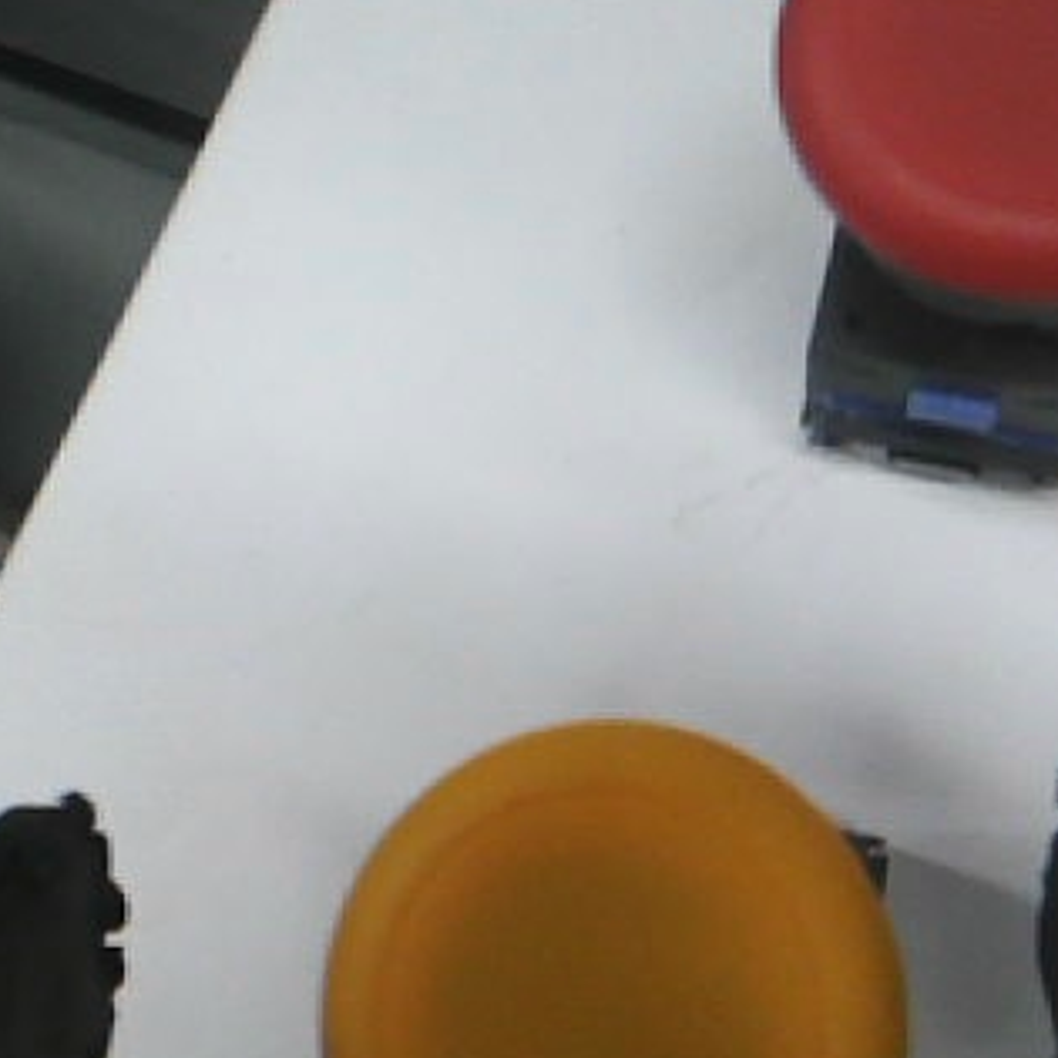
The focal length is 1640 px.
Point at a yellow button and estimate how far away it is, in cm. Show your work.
Position in the image: (619, 999)
Opposite edges: (324, 1026), (905, 1026)
Size in the image = 905 - 324 = 581 px
Real size ≈ 3.8 cm
Distance = focal length * real size / size in the image = 1640 * 3.8 / 581 = 10.7 cm
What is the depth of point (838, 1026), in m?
0.10
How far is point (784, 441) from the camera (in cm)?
18.9
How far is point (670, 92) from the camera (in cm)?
19.9
